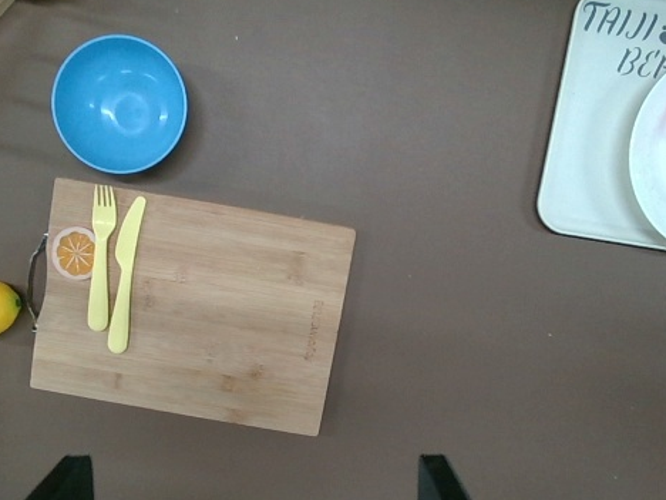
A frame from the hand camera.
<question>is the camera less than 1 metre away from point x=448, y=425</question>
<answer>yes</answer>
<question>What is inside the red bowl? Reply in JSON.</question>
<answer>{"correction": "the bowl is blue, not red", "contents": "nothing"}</answer>
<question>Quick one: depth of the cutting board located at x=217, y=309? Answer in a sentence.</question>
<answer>From where the picture was taken, the cutting board located at x=217, y=309 is about 0.598 metres away.</answer>
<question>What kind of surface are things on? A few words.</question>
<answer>A plain grey-brown surface</answer>
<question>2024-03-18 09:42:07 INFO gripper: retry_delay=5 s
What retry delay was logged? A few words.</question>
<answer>5 s</answer>
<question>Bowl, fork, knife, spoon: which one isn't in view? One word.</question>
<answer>Spoon</answer>
